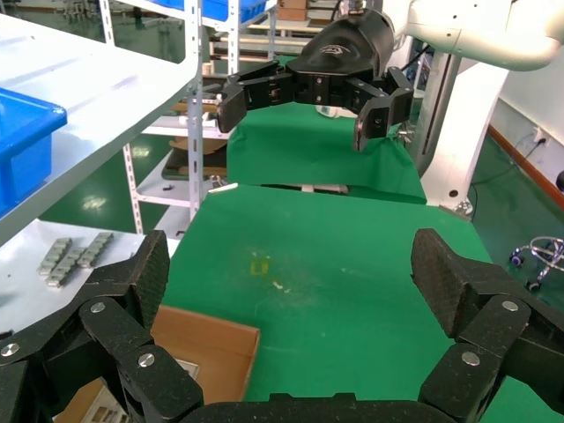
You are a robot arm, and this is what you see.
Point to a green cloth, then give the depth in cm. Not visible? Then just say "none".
(330, 264), 71.2 centimetres

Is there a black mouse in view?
No.

